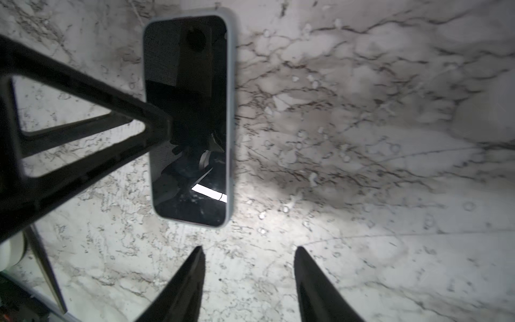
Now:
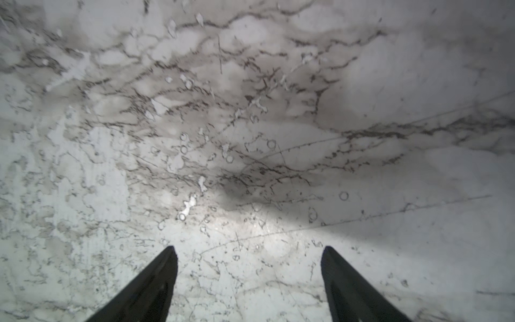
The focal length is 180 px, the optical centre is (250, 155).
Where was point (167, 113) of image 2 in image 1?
[288, 110]
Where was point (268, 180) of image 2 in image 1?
[385, 183]
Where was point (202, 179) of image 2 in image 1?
[313, 175]
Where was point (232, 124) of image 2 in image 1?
[355, 125]
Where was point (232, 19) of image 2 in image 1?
[372, 26]
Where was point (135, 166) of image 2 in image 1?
[245, 157]
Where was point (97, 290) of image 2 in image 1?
hidden
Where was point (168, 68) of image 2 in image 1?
[296, 68]
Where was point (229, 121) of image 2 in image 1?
[352, 123]
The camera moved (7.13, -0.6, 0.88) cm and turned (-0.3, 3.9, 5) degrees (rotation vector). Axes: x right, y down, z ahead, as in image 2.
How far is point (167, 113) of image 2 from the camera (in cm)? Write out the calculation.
Match in image 1: (288, 110)
Lens distortion: small
Without the rotation = (288, 110) rotated by (0.3, -3.9, -5) degrees = (271, 107)
Shift in x = 271 - 167 = 104 px
Pixels from centre = 271 - 250 = 21 px
Depth = (focal length * move right - pixels from centre * move ahead) / shift = (180 * 7.13 - 21 * 0.88) / 104 = (1283.4 - 18.48) / 104 = 1264.92 / 104 = 12.2 cm
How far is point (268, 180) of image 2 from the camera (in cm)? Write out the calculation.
Match in image 1: (385, 183)
Lens distortion: small
Without the rotation = (385, 183) rotated by (0.3, -3.9, -5) degrees = (368, 170)
Shift in x = 368 - 268 = 100 px
Pixels from centre = 368 - 250 = 118 px
Depth = (focal length * move right - pixels from centre * move ahead) / shift = (180 * 7.13 - 118 * 0.88) / 100 = (1283.4 - 103.84) / 100 = 1179.56 / 100 = 11.8 cm
